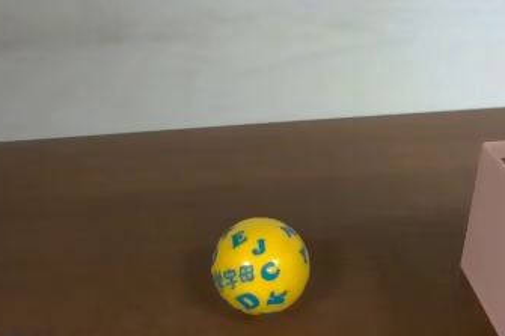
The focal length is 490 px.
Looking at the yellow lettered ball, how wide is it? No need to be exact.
about 0.07 meters
